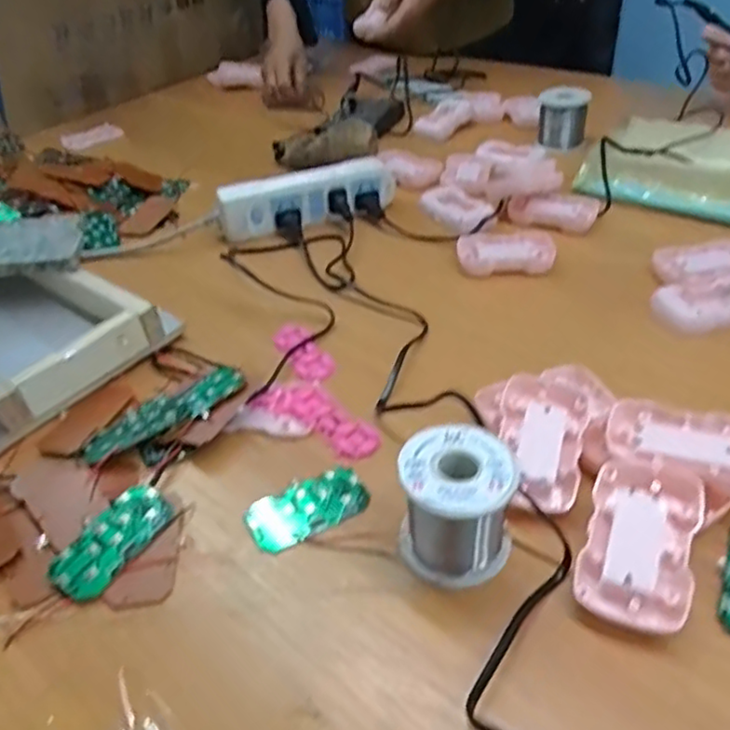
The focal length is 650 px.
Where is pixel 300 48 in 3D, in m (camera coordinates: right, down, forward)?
(-0.107, -0.521, 1.076)

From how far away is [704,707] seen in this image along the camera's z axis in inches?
11.81

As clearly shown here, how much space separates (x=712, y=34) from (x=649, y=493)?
2.315 feet

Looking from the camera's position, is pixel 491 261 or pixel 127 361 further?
pixel 491 261

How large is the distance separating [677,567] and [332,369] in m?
0.273

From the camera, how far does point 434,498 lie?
324 millimetres

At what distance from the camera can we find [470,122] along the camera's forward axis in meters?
0.919

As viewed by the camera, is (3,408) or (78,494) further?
(3,408)

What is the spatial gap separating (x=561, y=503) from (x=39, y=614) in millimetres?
298

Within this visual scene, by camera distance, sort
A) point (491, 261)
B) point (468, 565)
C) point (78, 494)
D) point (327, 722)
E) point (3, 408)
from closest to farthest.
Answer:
1. point (327, 722)
2. point (468, 565)
3. point (78, 494)
4. point (3, 408)
5. point (491, 261)

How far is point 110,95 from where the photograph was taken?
44.41 inches

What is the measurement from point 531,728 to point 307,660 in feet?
0.363

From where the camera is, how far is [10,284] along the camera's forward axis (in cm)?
59.5

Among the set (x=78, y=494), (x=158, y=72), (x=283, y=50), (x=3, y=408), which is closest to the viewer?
(x=78, y=494)

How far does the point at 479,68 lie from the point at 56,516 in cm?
99.7

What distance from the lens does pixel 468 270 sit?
1.983ft

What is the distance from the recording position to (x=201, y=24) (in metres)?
1.231

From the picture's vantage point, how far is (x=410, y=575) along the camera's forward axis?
1.185 ft

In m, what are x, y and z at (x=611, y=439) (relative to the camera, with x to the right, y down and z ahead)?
(0.151, 0.046, 0.399)

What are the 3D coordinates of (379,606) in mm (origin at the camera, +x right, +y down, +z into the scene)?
(8, 130, 350)

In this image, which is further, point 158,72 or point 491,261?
point 158,72

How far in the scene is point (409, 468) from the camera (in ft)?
1.115

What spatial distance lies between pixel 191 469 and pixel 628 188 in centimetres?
54.2
